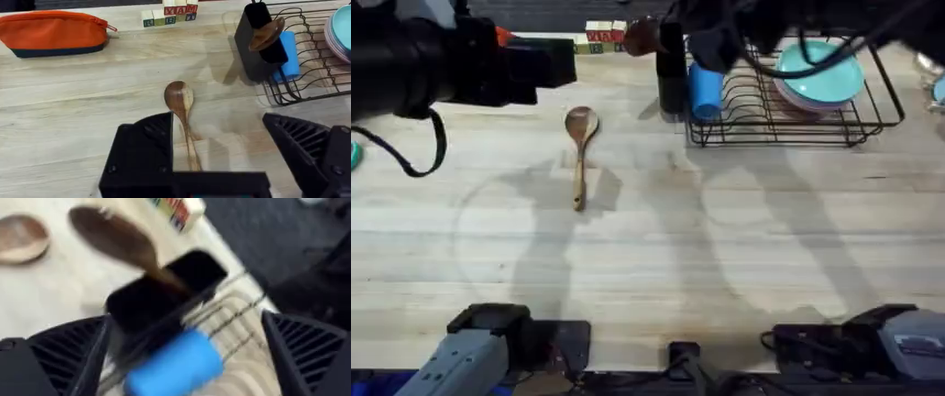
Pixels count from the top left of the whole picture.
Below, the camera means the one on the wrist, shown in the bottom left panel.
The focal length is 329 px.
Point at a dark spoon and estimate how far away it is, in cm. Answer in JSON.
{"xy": [117, 238], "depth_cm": 27.4}
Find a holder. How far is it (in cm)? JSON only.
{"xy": [161, 297], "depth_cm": 38.1}
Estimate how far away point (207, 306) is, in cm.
50.8
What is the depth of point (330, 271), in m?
1.127
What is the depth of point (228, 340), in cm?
49.6
